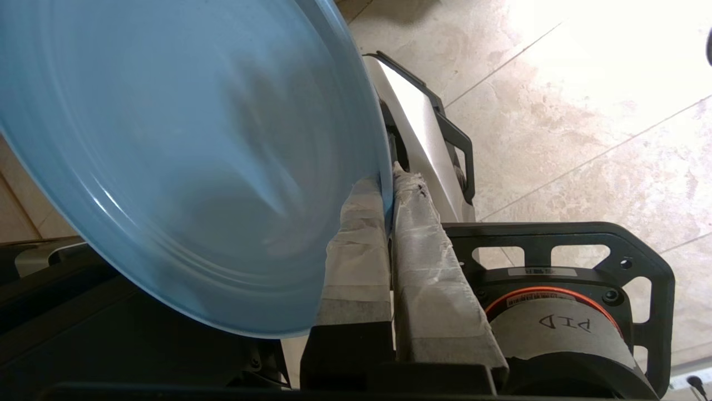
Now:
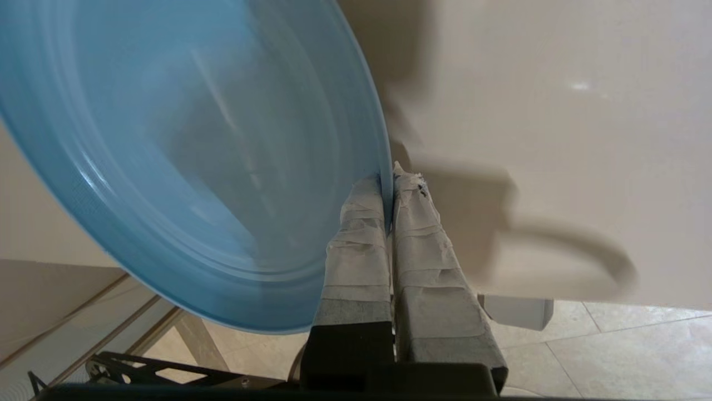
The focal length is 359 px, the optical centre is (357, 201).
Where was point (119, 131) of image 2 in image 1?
out of view
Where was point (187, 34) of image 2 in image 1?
out of view
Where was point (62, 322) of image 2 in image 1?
out of view
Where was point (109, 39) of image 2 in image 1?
out of view
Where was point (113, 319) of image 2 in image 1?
out of view
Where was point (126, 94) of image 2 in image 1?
out of view
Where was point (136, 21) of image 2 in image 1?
out of view
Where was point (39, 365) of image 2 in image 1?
out of view
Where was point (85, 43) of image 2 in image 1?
out of view
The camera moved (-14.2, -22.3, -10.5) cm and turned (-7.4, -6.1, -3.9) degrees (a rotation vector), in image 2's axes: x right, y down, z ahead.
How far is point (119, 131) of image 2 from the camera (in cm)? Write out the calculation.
Same point in image 1: out of view, so can't triangulate
Depth by eye ≈ 20.1 cm
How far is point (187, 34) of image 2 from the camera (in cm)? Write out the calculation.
Same point in image 1: out of view, so can't triangulate
Depth by eye ≈ 17.6 cm
